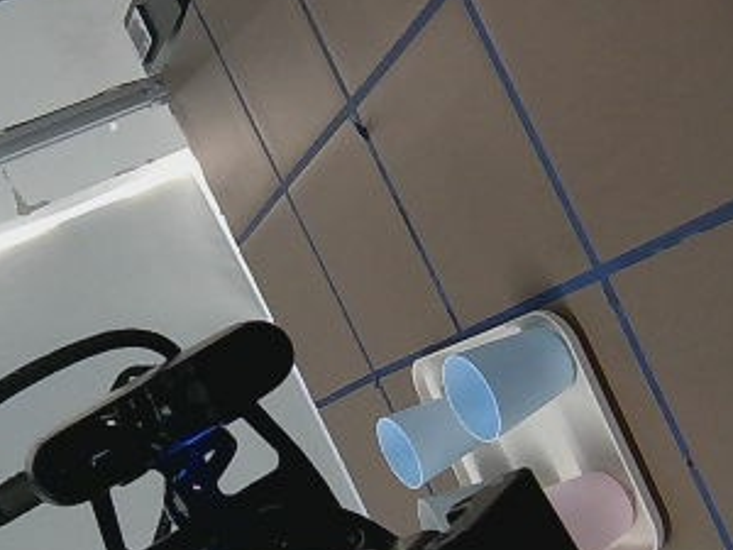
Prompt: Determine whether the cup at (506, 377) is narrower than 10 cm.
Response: yes

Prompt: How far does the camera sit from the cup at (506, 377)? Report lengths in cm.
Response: 88.8 cm

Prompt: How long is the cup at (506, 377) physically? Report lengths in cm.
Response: 10.5 cm

